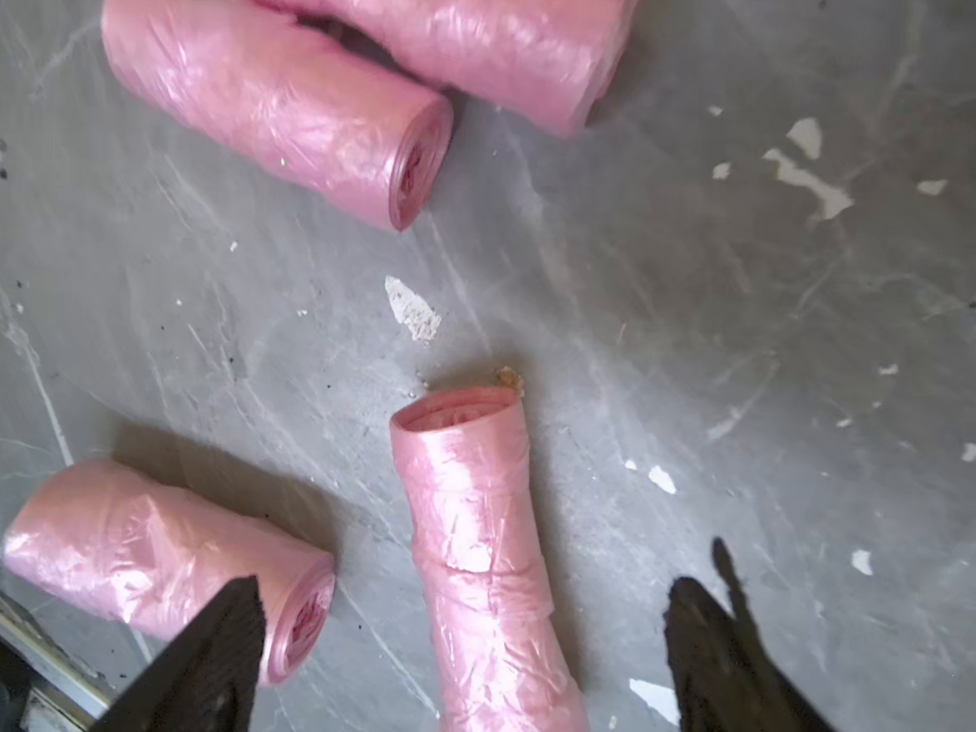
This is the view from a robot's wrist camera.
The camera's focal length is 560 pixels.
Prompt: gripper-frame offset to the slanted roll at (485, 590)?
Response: Right by 0.9 cm, down by 4.5 cm, forward by 3.7 cm

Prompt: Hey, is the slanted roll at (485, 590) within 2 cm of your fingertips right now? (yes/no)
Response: No

